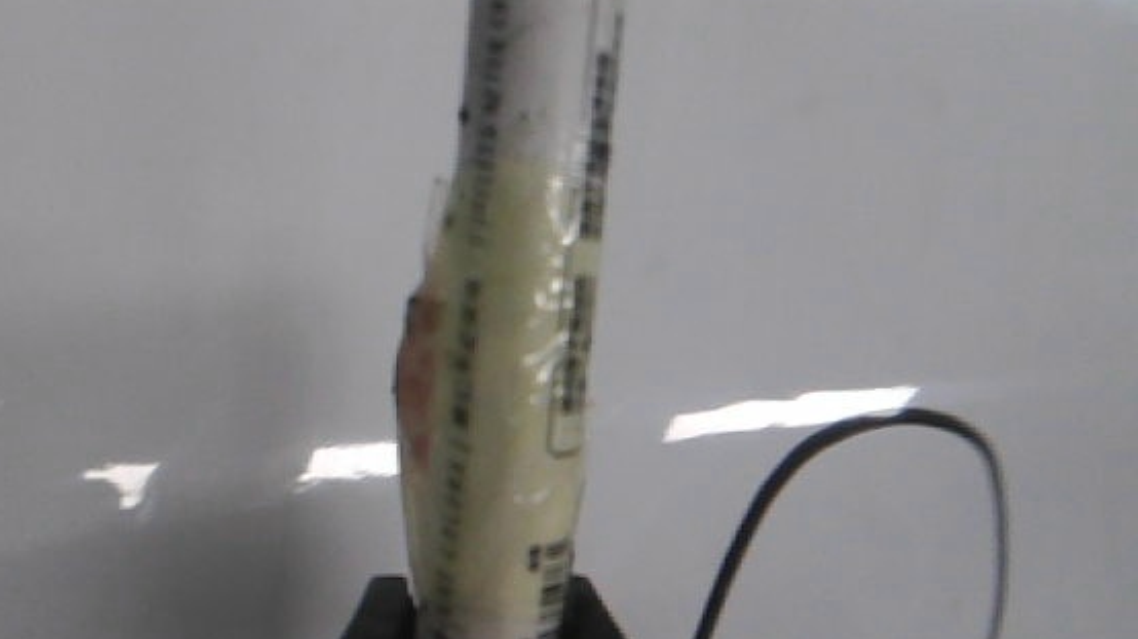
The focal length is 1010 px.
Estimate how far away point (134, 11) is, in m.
0.161
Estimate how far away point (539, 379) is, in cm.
9.1
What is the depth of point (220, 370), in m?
0.164
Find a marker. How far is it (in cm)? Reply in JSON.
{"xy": [502, 311], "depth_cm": 8.9}
